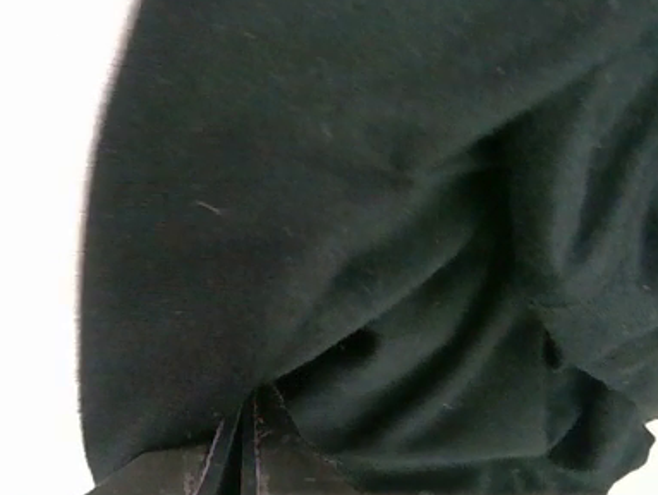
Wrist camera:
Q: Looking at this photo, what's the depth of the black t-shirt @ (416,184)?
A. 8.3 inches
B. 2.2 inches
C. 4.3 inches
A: C.
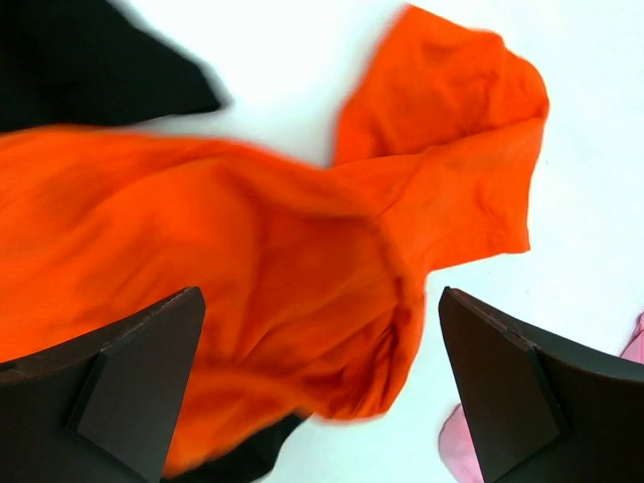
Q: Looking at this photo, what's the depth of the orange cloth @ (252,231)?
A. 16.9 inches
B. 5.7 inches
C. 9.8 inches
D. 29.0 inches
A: C.
